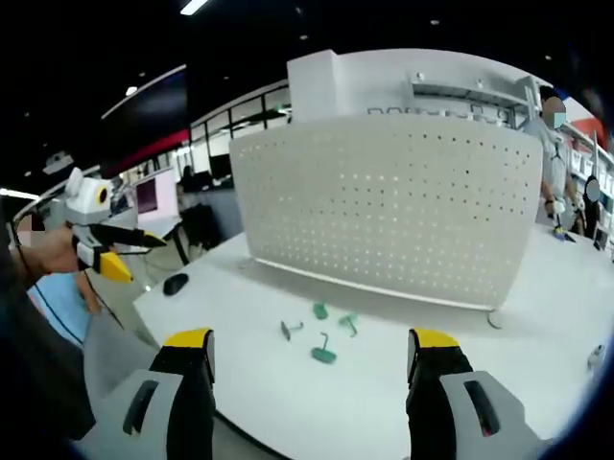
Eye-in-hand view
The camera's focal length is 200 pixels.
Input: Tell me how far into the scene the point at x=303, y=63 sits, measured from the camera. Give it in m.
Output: About 2.124 meters
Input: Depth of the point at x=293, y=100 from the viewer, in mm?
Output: About 2461 millimeters
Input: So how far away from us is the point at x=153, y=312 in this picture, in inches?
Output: About 15.7 inches
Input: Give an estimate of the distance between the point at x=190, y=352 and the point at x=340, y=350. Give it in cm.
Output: About 29.7 centimeters
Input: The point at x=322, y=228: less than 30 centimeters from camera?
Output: No
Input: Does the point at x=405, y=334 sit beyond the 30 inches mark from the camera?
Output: No
